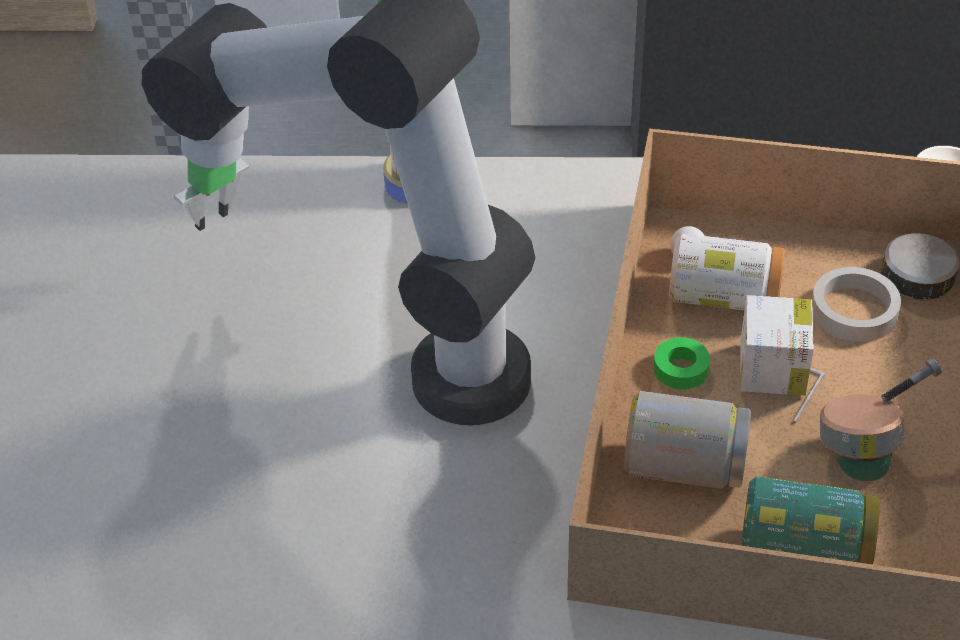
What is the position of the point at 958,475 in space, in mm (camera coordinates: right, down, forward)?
(501, 163, 1710)

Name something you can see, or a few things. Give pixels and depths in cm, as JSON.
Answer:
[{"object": "bolt", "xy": [913, 380], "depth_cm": 170.5}, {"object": "jar", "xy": [686, 440], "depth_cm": 165.0}]

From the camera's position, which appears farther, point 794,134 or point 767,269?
point 794,134

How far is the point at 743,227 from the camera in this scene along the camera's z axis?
1.989 metres

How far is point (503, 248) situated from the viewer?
167.3cm

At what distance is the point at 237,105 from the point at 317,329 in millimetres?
316

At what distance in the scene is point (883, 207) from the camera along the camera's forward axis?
194.9cm

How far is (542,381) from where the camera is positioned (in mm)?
1822

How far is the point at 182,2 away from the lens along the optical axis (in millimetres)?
3132

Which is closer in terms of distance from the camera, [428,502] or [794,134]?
[428,502]

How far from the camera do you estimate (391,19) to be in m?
1.494

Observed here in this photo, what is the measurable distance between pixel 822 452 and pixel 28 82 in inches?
100.50

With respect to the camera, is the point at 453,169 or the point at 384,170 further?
the point at 384,170

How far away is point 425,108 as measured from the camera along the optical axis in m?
1.537

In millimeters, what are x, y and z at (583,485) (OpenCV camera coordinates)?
(100, 159, 1571)

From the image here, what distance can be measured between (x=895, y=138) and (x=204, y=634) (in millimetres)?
2110

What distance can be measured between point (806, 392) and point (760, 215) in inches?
11.32

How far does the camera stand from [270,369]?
184.4cm
